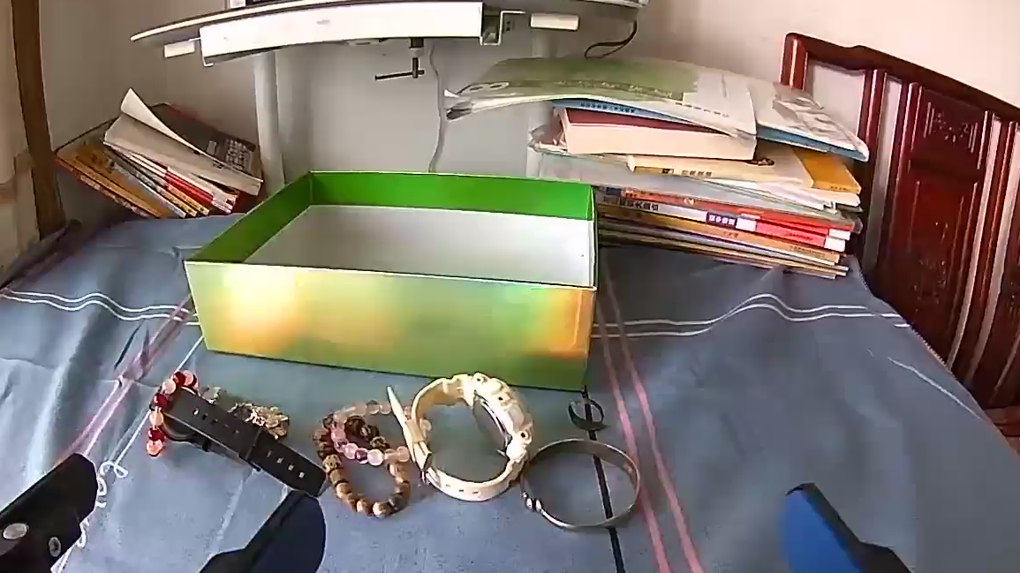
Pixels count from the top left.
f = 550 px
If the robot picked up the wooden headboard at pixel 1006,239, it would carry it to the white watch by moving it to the left in the frame.
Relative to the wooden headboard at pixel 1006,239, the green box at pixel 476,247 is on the left in the image.
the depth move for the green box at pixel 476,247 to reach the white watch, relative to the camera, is closer
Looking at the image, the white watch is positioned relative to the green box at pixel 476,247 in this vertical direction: down.
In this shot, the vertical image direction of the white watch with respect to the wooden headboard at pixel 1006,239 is down.
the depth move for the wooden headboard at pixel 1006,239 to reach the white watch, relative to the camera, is closer
